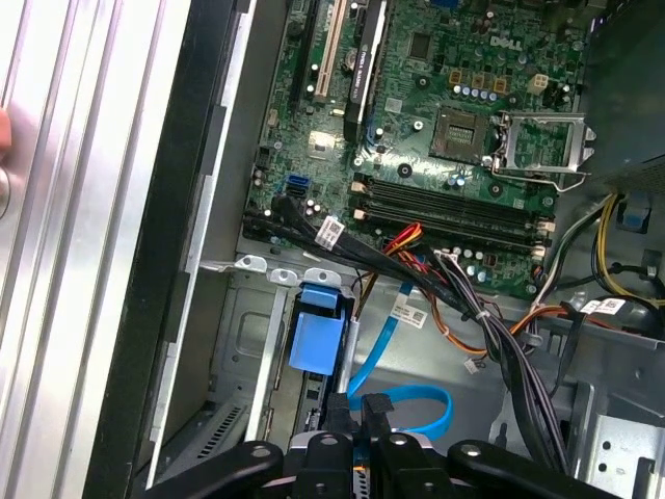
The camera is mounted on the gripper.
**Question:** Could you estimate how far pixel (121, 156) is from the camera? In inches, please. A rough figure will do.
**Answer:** 14 inches

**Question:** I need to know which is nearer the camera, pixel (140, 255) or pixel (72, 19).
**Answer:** pixel (140, 255)

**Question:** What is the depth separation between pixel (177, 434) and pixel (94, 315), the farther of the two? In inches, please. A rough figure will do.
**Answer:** 4 inches

